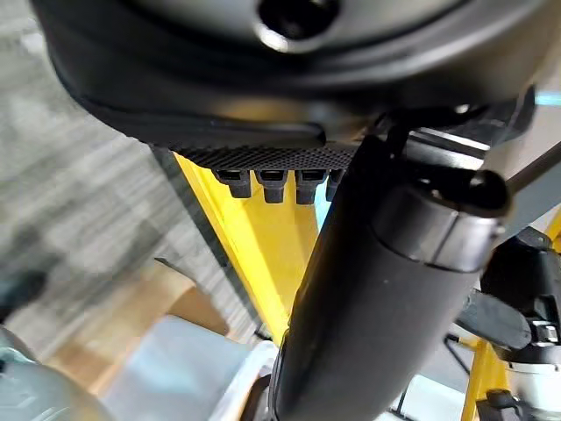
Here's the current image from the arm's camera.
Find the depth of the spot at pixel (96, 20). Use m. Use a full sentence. The range from the camera to the spot at pixel (96, 20) is 0.039 meters.
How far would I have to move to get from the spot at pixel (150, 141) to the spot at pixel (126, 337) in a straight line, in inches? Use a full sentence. The spot at pixel (150, 141) and the spot at pixel (126, 337) are 30.4 inches apart.
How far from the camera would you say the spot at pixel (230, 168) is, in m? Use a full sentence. Measured from the camera, the spot at pixel (230, 168) is 0.101 meters away.
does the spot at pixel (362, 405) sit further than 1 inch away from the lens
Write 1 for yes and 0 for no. 1
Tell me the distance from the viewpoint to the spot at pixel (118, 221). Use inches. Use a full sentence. The spot at pixel (118, 221) sits 28.4 inches from the camera.
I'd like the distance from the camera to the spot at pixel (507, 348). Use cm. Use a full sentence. Along the camera's viewing axis, the spot at pixel (507, 348) is 24.3 centimeters out.
